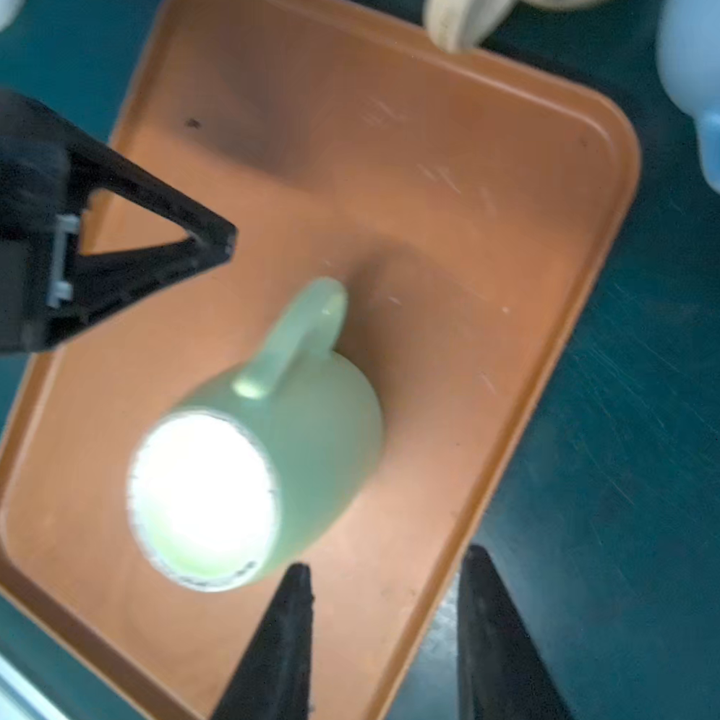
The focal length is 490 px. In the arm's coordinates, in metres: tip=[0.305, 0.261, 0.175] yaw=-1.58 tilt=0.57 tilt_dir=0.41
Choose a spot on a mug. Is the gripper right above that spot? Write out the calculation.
Mug: pixel (252, 465)
Spot straight below the gripper: (439, 437)
Gap right in the picture ~ -0.054 m
Gap up in the picture ~ 0.006 m (measured parallel to the ground, though from here the point appears below the landing spot)
Picture right, in the arm's axes = (cos(yaw), sin(yaw)) = (cos(-1.58), sin(-1.58)) = (-0.009, -1.000)
Picture up, in the arm's axes = (-sin(yaw), cos(yaw)) = (1.000, -0.009)
Move = gap right * picture right + gap up * picture up = -0.054 * (-0.009, -1.000) + 0.006 * (1.000, -0.009) = (0.006, 0.054) m
New position = tip + move = (0.305, 0.261) + (0.006, 0.054) = (0.311, 0.315) m
Distance to move = sqrt(0.006**2 + 0.054**2) = 0.054 m
Lined up (within 0.02 m)? 0.054 >= 0.02, so no
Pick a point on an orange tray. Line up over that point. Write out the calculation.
Orange tray: pixel (407, 170)
Spot straight below the gripper: (439, 437)
Gap right in the picture ~ -0.017 m
Gap up in the picture ~ 0.131 m
Picture right, in the arm's axes = (cos(yaw), sin(yaw)) = (cos(-1.58), sin(-1.58)) = (-0.009, -1.000)
Picture up, in the arm's axes = (-sin(yaw), cos(yaw)) = (1.000, -0.009)
Move = gap right * picture right + gap up * picture up = -0.017 * (-0.009, -1.000) + 0.131 * (1.000, -0.009) = (0.131, 0.016) m
New position = tip + move = (0.305, 0.261) + (0.131, 0.016) = (0.436, 0.277) m
Distance to move = sqrt(0.131**2 + 0.016**2) = 0.132 m
Lined up already (within 0.02 m)? 0.132 >= 0.02, so no
